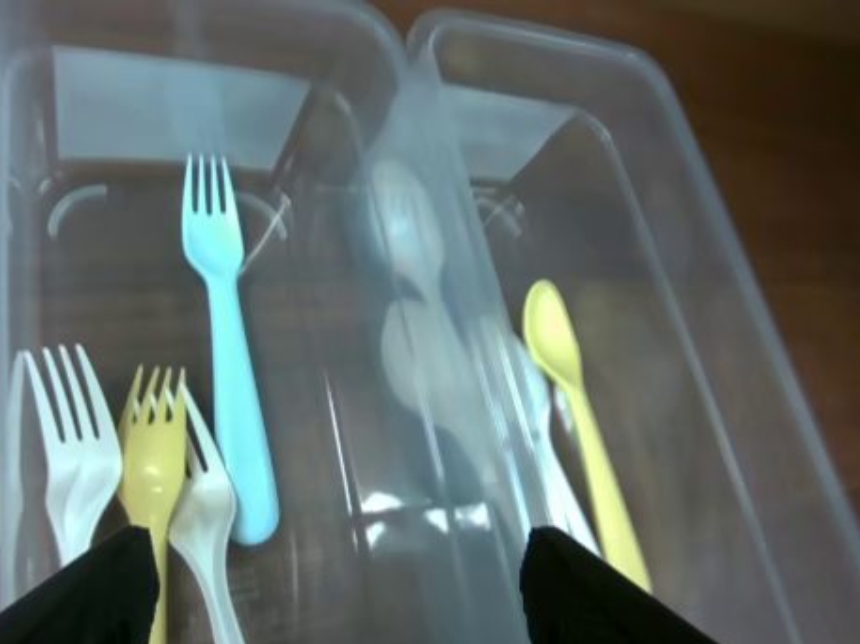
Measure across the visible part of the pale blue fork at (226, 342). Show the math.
Physical span ≈ 16.3 cm
Edges: (200, 157), (255, 543)
Apparent span = √((255 − 200)² + (543 − 157)²) = 390 px
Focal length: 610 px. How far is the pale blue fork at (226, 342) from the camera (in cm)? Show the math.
Depth = focal length × physical span / apparent span = 610 × 16.3 / 390 = 25.5 cm
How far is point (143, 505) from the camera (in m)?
0.210
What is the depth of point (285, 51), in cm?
21.6
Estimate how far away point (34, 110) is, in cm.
21.3
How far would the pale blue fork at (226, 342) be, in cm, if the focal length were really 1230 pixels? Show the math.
Depth = focal length × physical span / apparent span = 1230 × 16.3 / 390 = 51.4 cm
